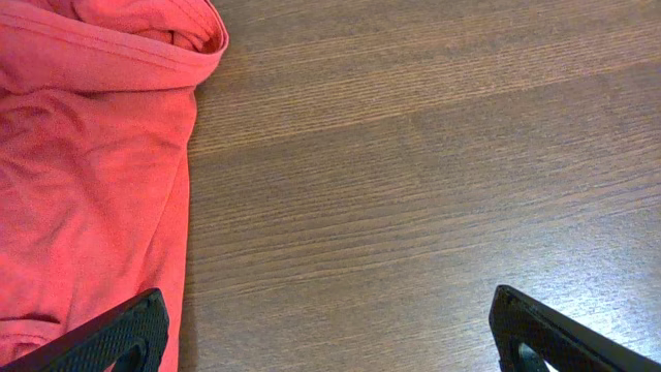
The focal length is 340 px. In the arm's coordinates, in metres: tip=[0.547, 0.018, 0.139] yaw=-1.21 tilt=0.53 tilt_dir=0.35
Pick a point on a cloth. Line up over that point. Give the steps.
Cloth: pixel (106, 61)
Spot straight below the gripper: (328, 248)
Gap right in the image ~ -0.145 m
Gap up in the image ~ 0.121 m
Image right, in the arm's axes = (cos(yaw), sin(yaw)) = (cos(-1.21), sin(-1.21)) = (0.353, -0.936)
Image up, in the arm's axes = (-sin(yaw), cos(yaw)) = (0.936, 0.353)
Move = gap right * image right + gap up * image up = -0.145 * (0.353, -0.936) + 0.121 * (0.936, 0.353) = (0.062, 0.178) m
Goal = tip + move = (0.547, 0.018) + (0.062, 0.178) = (0.609, 0.196) m
Length of the move = sqrt(0.062**2 + 0.178**2) = 0.188 m
Already lined up (within 0.02 m)? 0.188 >= 0.02, so no
